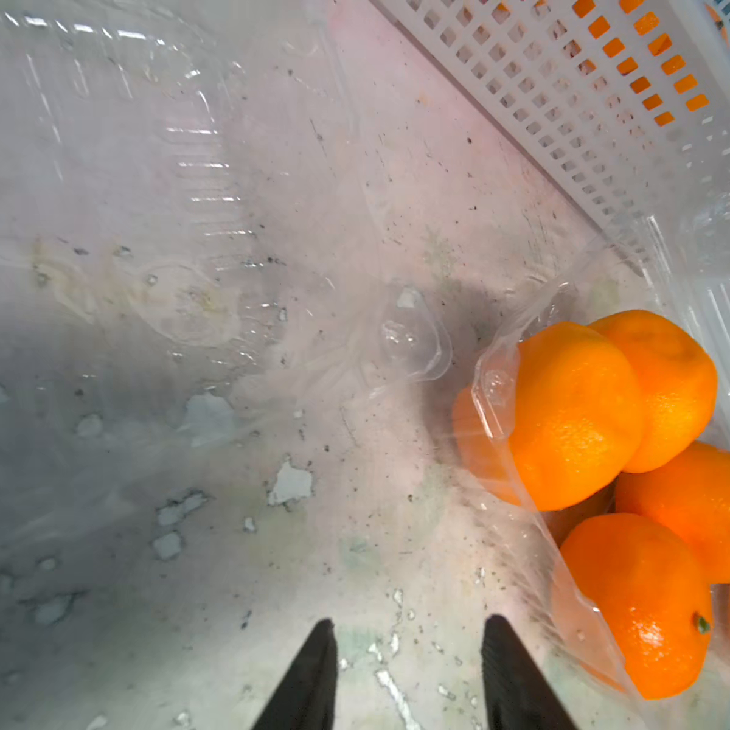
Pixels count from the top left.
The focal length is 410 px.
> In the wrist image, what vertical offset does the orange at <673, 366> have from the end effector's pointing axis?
0.6in up
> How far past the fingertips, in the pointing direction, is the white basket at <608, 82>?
6.8in
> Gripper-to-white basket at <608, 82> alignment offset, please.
3.7in right, 4.8in up
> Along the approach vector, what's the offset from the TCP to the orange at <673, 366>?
4.0in
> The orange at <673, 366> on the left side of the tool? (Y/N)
N
